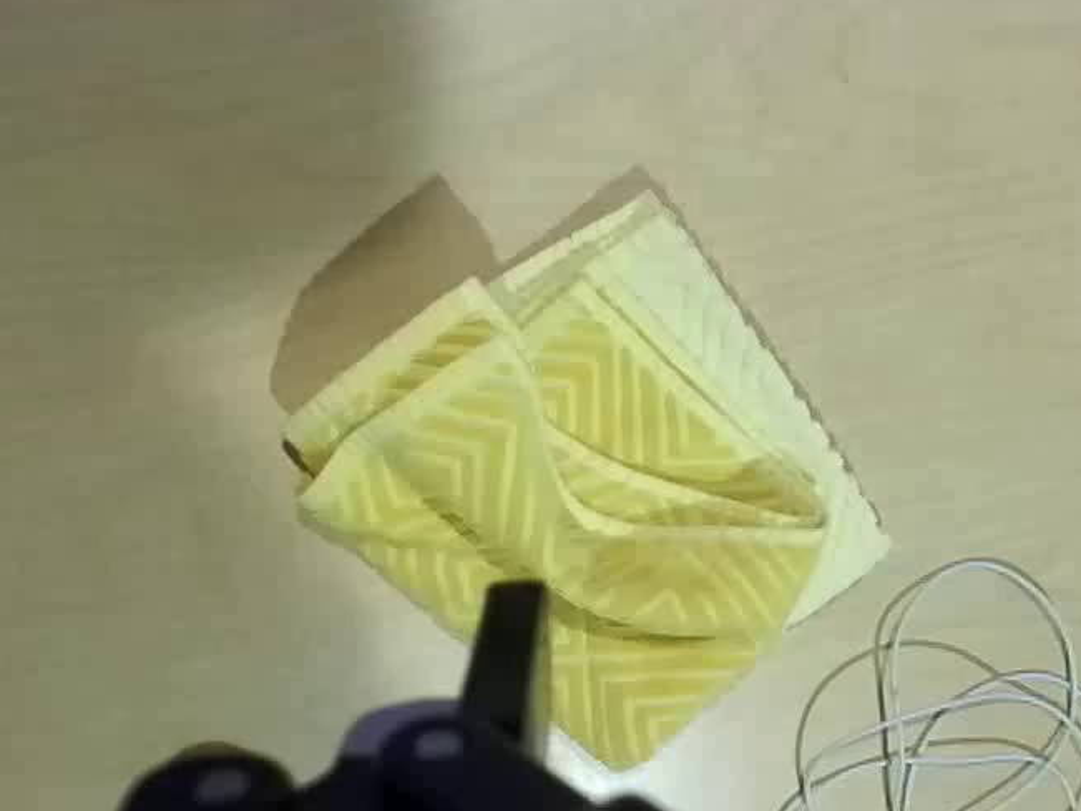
Give me the depth of the towel. Give it in mm. Tell me briefly.

From where the picture was taken, the towel is about 526 millimeters away.

Exceeds 110 millimeters in width: the towel? Answer yes or no.

Yes

